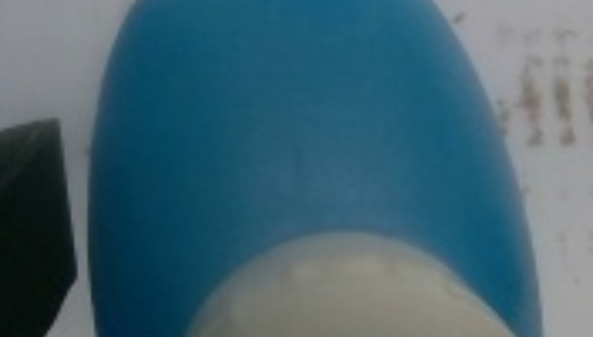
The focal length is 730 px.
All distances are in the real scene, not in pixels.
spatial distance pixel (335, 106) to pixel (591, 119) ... 19.7 cm
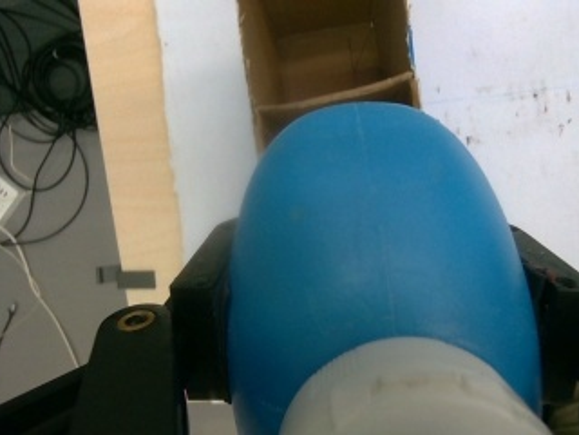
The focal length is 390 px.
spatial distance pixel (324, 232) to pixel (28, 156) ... 121.2 cm
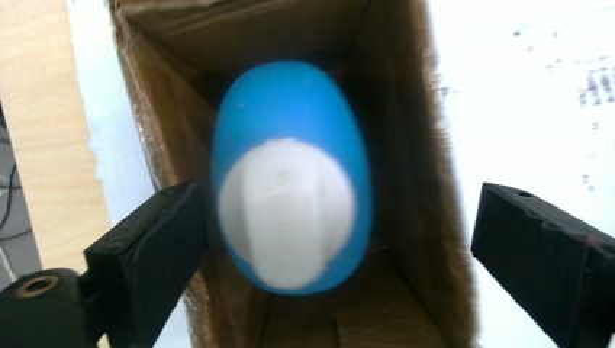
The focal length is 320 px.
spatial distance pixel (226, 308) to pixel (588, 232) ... 12.3 cm
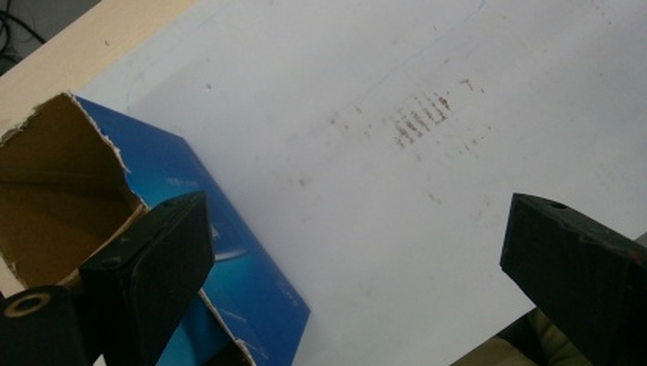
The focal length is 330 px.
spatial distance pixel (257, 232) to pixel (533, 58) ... 36.3 cm
